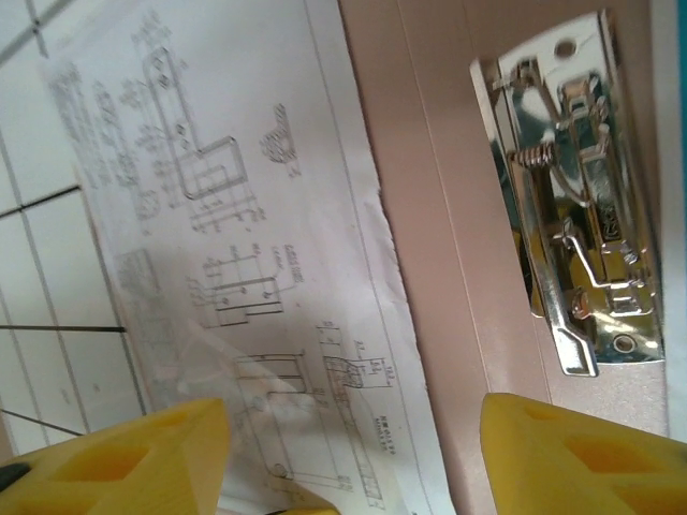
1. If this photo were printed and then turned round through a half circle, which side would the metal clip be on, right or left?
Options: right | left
left
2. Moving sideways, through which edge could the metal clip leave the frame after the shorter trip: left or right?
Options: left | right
right
